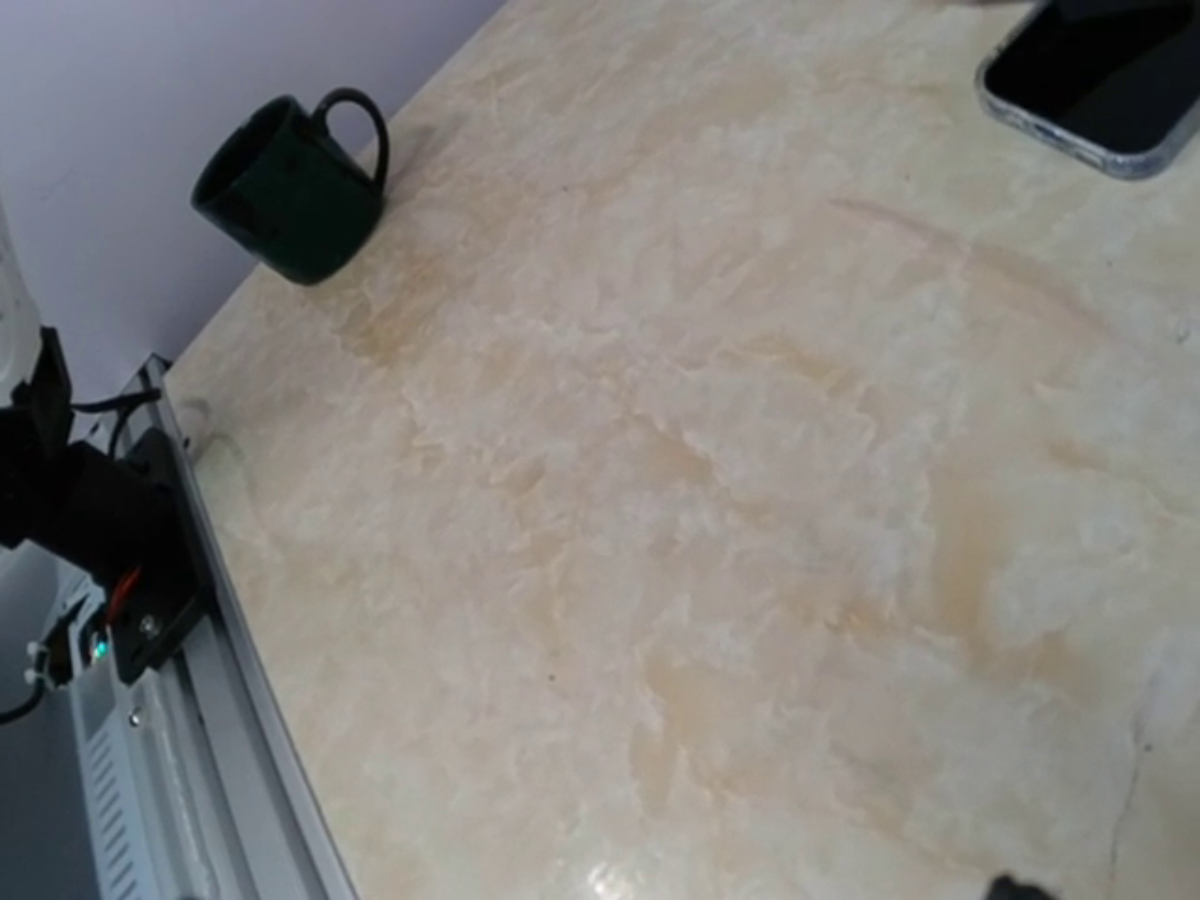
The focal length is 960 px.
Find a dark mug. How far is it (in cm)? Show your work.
Pixel: (291, 188)
Edge pixels: (250, 250), (368, 95)
Apparent size = √((368 - 250)² + (250 - 95)²) = 195 px
Actual size ≈ 11.7 cm
Distance = focal length · actual size / apparent size = 960 · 11.7 / 195 = 57.6 cm
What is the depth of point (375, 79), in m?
0.685
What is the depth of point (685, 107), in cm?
44.1
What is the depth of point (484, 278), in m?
0.462
